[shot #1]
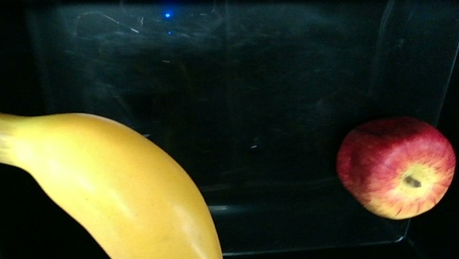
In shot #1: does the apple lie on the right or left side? right
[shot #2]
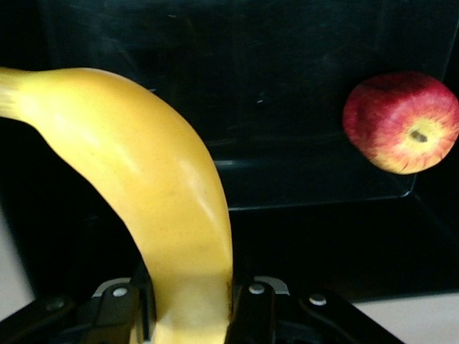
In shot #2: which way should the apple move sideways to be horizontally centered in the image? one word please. left
